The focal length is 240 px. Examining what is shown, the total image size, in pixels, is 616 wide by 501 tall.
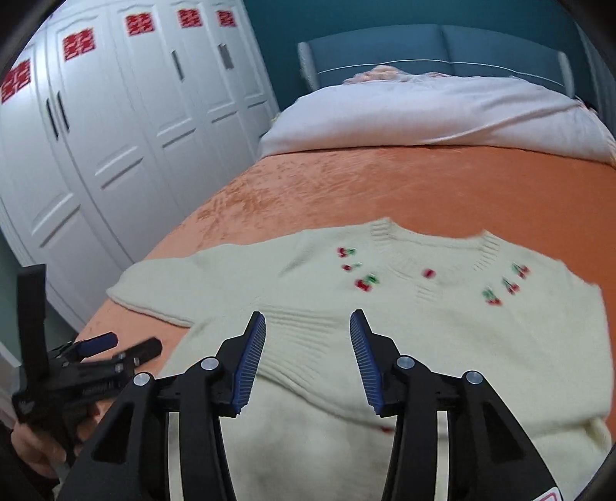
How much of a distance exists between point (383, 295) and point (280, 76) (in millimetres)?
1985

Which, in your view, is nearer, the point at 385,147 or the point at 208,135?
the point at 385,147

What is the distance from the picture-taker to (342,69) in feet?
3.925

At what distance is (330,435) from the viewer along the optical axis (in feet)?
0.478

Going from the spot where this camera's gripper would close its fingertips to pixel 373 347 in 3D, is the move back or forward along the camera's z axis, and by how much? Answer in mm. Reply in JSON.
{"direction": "back", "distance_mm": 41}

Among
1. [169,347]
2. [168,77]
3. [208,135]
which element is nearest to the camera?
[169,347]

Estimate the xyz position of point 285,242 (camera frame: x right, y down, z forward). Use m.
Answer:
(-0.035, -0.023, 0.358)

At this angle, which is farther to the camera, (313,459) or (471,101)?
(471,101)

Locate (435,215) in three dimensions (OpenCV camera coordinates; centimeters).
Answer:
(20.4, -6.7, 34.2)

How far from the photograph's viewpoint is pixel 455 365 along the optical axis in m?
0.156

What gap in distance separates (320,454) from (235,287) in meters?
0.231

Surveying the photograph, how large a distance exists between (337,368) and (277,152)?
84.5 centimetres

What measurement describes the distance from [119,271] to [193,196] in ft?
1.969

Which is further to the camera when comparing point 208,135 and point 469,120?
point 208,135

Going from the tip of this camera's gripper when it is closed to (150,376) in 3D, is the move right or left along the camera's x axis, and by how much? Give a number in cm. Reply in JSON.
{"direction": "left", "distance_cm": 5.9}

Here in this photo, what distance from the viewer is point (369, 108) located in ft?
2.146

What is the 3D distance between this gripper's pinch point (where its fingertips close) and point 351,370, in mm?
91

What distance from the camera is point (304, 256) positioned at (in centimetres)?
32.5

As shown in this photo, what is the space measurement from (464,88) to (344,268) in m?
0.859

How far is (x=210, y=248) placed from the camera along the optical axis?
0.395 meters

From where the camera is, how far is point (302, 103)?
84.8cm

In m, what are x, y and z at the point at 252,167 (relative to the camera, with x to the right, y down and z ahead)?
(-0.203, -0.324, 0.802)

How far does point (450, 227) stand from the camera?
31.1 cm

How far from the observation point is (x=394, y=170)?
0.510 metres

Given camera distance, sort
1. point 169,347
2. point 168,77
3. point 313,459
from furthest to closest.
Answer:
point 168,77 > point 169,347 > point 313,459

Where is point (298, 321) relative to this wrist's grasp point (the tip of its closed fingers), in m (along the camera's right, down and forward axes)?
(-0.012, 0.031, 0.116)

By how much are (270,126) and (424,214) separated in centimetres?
179.6
